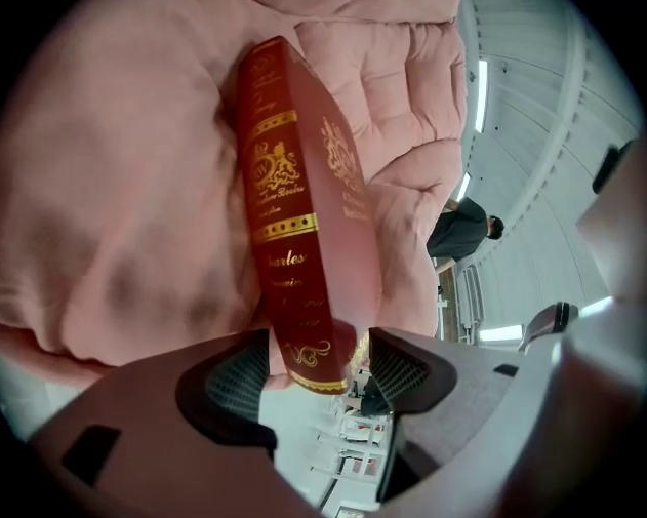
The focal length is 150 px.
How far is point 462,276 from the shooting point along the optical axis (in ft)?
9.904

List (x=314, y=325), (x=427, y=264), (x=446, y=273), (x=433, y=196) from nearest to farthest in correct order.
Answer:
(x=314, y=325) < (x=427, y=264) < (x=433, y=196) < (x=446, y=273)

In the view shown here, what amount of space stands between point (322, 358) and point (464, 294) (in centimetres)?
443.9

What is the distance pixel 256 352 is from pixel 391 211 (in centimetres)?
31.2

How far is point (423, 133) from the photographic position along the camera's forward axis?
319 millimetres

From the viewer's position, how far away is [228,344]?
6.1 centimetres

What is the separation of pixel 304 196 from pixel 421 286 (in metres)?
0.240

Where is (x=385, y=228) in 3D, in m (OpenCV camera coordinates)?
(0.114, -0.057, 0.274)

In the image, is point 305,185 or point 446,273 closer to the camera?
point 305,185

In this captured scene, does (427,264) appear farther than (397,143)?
No

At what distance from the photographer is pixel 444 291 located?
335.7 centimetres

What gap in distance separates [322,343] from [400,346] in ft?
0.139

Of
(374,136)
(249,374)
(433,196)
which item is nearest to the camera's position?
(249,374)

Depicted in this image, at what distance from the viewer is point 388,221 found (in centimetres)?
28.0

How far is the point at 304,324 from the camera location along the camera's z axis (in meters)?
0.094

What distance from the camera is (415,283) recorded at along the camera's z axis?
0.736 ft

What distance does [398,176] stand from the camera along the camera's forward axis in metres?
0.351

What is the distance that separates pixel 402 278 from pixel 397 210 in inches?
5.71

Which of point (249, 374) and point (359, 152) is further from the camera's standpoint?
point (359, 152)

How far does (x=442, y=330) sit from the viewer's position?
120.28 inches

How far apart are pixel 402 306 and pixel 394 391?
0.169 m

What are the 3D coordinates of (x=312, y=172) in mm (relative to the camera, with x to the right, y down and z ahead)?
(-6, -49, 80)

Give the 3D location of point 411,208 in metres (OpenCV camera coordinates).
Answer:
(0.188, -0.107, 0.296)
